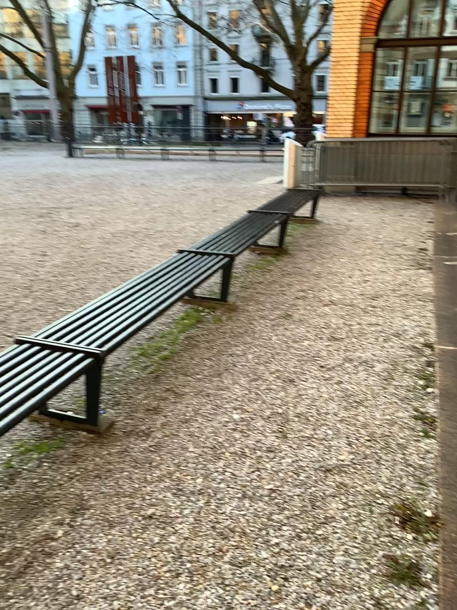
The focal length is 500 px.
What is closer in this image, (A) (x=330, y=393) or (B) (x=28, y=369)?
(B) (x=28, y=369)

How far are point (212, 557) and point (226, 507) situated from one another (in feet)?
0.89

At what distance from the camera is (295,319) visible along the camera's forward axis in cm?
418

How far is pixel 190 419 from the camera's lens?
2.82 m

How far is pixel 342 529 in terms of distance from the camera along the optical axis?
81.3 inches

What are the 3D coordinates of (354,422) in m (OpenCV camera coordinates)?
(0.70, 0.68, 2.79)

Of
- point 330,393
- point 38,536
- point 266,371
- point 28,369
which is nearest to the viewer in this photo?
point 38,536

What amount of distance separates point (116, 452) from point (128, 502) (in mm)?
384

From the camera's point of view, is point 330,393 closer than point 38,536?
No

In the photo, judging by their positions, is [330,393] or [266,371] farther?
[266,371]

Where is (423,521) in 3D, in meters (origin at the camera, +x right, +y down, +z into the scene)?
(0.81, 0.93, 2.09)

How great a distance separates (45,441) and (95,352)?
0.53 m

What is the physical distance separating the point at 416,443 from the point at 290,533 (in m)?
0.95

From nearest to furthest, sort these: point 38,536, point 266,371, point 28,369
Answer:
point 38,536
point 28,369
point 266,371

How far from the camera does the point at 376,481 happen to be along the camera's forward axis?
2.34 m

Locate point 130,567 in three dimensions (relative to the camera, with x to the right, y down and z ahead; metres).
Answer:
(-0.36, 1.00, 1.89)

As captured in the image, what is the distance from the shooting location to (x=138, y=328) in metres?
4.01

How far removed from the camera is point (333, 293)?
15.7 feet

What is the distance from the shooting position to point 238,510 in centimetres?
216

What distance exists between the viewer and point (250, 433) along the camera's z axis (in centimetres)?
269

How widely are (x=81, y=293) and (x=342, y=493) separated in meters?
3.19

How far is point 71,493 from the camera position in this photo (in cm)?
227

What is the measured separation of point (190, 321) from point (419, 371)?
179 centimetres
